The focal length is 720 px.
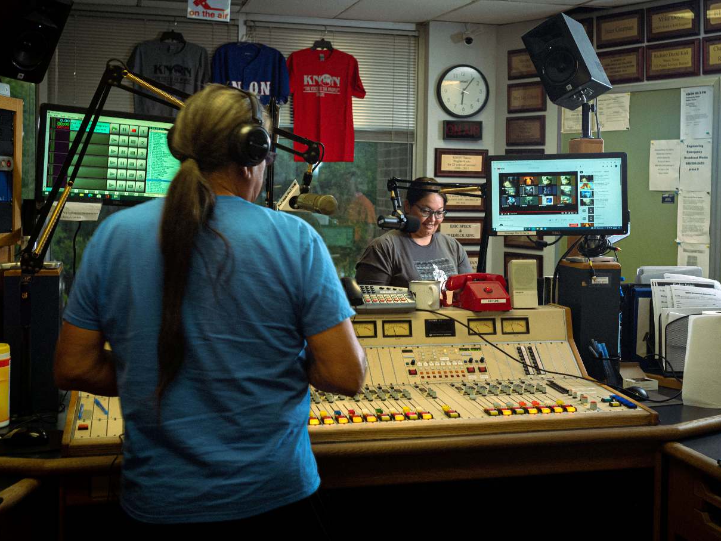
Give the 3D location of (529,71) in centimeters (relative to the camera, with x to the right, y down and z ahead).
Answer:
(116, -136, 498)

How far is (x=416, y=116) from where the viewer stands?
17.2ft

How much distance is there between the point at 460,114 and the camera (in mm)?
5152

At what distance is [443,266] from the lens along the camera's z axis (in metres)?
3.61

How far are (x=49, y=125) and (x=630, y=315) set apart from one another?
6.33 ft

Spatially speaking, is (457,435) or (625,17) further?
(625,17)

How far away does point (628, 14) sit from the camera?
4.56 m

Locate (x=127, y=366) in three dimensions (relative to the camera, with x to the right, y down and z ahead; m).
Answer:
(-0.36, 0.15, 1.11)

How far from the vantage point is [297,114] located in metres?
4.93

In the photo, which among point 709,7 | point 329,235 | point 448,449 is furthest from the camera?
point 329,235

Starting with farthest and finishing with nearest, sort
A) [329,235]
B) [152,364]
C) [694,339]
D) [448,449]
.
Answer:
[329,235]
[694,339]
[448,449]
[152,364]

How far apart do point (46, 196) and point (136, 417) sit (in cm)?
120

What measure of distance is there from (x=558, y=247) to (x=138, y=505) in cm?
410

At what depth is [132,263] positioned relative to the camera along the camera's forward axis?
1085mm

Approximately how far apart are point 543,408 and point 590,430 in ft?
0.41

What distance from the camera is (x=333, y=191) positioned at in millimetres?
5156

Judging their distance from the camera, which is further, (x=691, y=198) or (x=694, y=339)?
(x=691, y=198)

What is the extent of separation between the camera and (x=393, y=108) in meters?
5.22

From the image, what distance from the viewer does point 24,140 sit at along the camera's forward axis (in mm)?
4132

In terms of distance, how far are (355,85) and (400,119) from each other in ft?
1.45

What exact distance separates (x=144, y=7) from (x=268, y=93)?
0.97 metres

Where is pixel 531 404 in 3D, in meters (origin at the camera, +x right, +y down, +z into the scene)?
(0.45, 0.35, 1.91)

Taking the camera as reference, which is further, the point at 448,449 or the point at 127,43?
the point at 127,43
